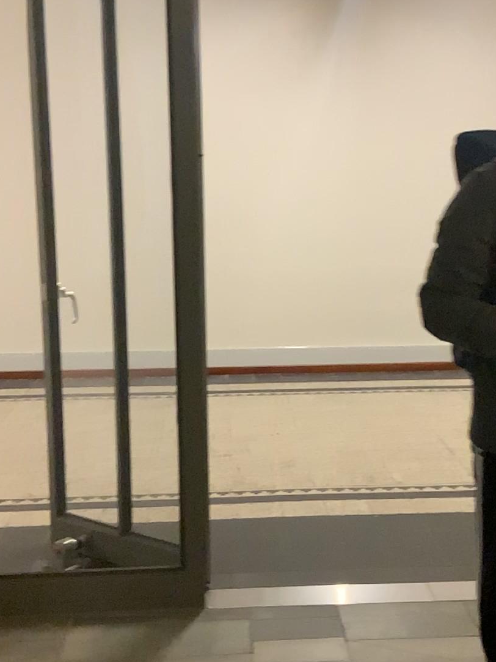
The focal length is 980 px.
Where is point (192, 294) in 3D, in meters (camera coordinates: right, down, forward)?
(-0.19, -0.12, 3.33)

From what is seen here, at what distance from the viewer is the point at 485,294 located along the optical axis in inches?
86.6

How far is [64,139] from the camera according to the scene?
4.71 m

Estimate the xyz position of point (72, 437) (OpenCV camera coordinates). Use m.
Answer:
(-0.77, 0.47, 4.39)

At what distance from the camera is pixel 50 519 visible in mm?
3665

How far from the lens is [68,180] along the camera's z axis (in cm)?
471

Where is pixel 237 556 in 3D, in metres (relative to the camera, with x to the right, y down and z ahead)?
(-0.04, 0.89, 3.87)

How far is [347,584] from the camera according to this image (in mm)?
3589

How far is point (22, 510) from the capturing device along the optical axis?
4401mm

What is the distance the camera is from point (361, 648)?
10.2 ft

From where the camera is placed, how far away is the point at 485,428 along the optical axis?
2291mm

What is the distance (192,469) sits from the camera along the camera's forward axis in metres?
3.40
